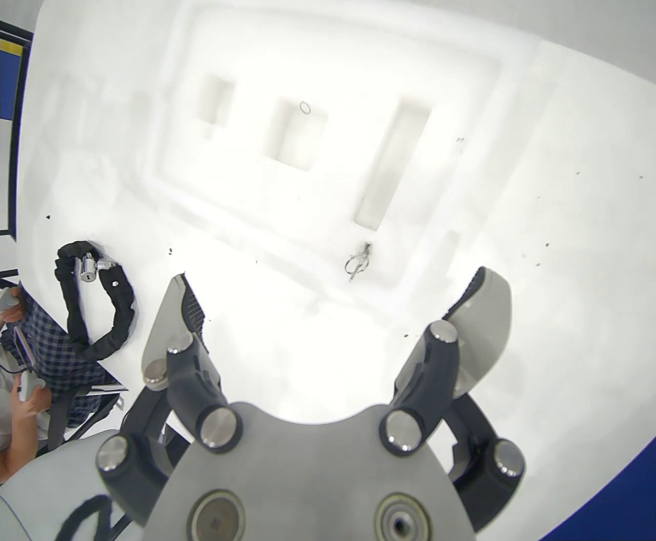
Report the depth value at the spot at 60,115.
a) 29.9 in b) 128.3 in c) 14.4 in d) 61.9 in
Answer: c) 14.4 in
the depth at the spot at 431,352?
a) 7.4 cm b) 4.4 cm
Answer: a) 7.4 cm
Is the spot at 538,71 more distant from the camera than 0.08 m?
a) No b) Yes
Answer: b) Yes
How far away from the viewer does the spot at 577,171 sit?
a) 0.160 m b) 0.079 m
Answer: a) 0.160 m
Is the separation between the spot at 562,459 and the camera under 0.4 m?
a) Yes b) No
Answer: a) Yes
